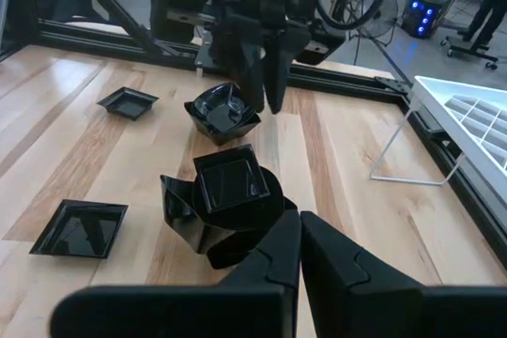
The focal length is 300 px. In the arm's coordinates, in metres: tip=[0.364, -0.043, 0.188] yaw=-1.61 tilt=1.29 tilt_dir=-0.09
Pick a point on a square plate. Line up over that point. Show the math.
Square plate: pixel (79, 233)
Going straight down, the gripper lands: below the picture
Gap right in the picture ~ -0.164 m
Gap up in the picture ~ 0.116 m
Picture right, in the arm's axes = (cos(yaw), sin(yaw)) = (cos(-1.61), sin(-1.61)) = (-0.039, -0.999)
Picture up, in the arm's axes = (-sin(yaw), cos(yaw)) = (0.999, -0.039)
Move = gap right * picture right + gap up * picture up = -0.164 * (-0.039, -0.999) + 0.116 * (0.999, -0.039) = (0.122, 0.159) m
Goal = tip + move = (0.364, -0.043) + (0.122, 0.159) = (0.486, 0.116) m
Length of the move = sqrt(0.122**2 + 0.159**2) = 0.200 m
Lined up before the move (within 0.02 m)? 0.200 >= 0.02, so no
